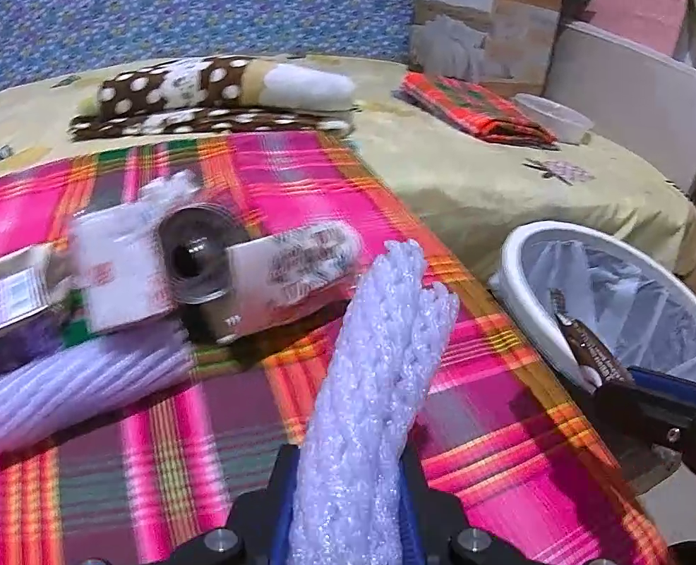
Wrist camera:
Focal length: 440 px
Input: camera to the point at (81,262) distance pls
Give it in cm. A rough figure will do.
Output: 16 centimetres
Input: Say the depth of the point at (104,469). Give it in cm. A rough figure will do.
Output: 15 centimetres
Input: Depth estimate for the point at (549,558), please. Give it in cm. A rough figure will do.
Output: 14 centimetres
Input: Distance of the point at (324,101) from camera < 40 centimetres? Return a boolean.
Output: false
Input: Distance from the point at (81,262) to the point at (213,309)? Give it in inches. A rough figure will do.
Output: 3 inches
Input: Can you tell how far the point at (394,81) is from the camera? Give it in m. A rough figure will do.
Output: 1.20 metres
